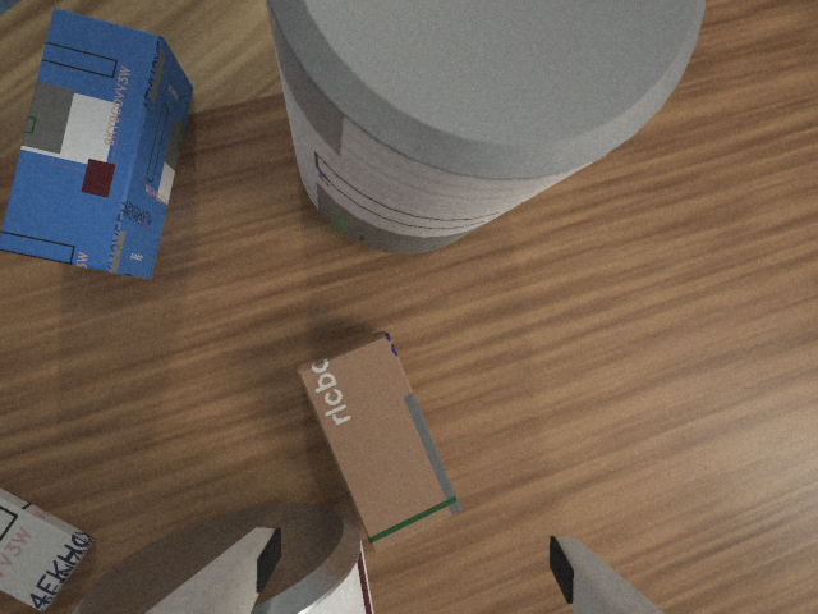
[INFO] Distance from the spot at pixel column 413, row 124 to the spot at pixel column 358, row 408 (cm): 10.6 cm
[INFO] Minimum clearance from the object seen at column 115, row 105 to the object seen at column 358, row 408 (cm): 5.7 cm
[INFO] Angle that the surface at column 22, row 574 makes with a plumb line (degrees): 90°
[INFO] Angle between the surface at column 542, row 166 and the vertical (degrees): 45°
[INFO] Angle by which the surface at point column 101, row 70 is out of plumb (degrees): 90°
